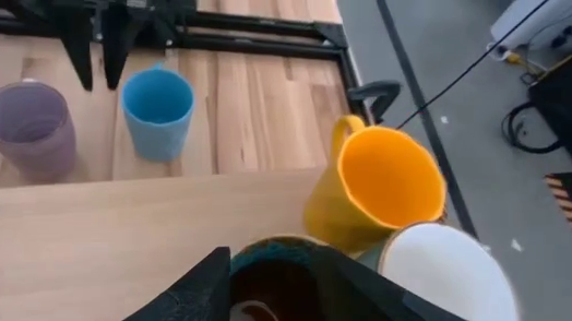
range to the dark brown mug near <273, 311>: 0.279 meters
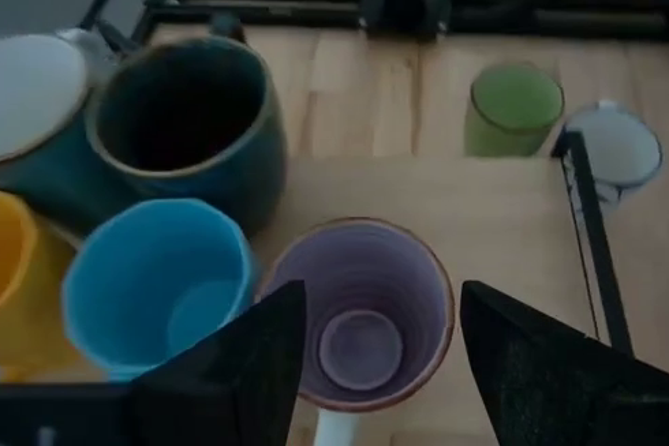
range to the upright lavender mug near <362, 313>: 0.256 meters
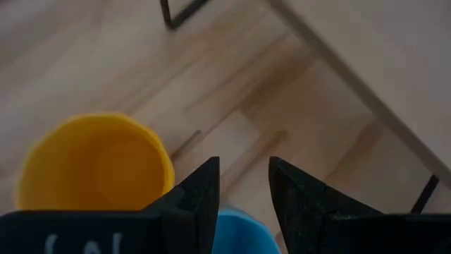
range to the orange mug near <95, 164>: 0.209 meters
